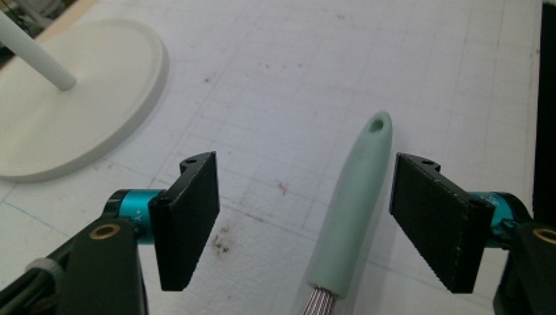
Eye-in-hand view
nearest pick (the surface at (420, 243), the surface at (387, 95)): the surface at (420, 243)
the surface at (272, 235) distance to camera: 18.9 cm
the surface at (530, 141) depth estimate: 18.9 cm
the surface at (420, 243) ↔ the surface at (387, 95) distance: 16.5 cm
